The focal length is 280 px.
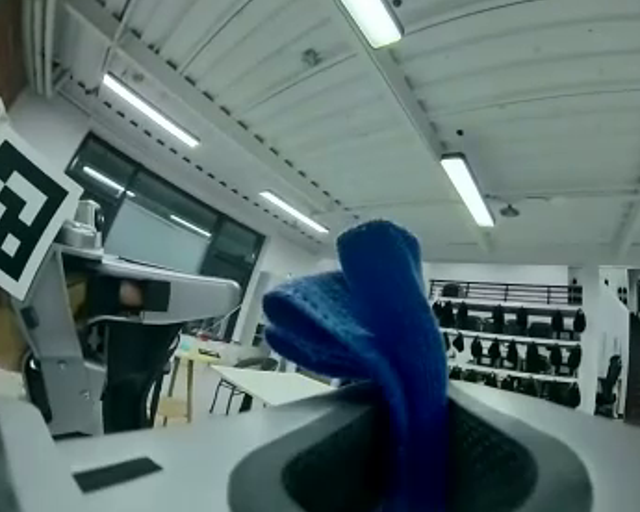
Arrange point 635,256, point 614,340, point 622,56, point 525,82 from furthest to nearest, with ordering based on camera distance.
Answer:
point 614,340, point 635,256, point 525,82, point 622,56

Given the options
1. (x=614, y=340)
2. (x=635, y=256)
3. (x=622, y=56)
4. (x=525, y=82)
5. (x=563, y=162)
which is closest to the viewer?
(x=622, y=56)

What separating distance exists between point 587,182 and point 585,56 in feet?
4.55

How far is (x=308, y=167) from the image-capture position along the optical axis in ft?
11.14

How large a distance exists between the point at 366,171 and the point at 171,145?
293.0cm

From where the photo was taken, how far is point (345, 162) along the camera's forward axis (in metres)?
3.03

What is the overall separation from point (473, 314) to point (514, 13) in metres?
3.23

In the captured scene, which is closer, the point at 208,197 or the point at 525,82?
the point at 525,82

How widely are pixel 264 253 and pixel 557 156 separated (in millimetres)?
4795

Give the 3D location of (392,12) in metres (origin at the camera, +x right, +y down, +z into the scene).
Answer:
(0.252, -1.167, 1.049)

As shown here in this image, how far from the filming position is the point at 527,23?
37.45 inches

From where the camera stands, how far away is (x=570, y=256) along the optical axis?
2.72 meters

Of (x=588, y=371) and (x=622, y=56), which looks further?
(x=588, y=371)

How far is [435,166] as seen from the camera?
223.6cm

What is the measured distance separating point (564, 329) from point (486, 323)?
0.95 m

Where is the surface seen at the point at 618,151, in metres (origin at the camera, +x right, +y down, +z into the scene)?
(2.260, -0.862, 1.268)

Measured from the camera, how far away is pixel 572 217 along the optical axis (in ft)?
7.52

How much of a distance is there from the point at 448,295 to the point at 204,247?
4.01 metres

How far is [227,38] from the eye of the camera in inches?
75.75

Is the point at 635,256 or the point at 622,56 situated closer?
the point at 622,56

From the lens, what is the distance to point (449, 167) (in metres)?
1.93

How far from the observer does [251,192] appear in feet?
15.42

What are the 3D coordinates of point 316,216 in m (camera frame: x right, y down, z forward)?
(-0.068, -0.621, 4.463)
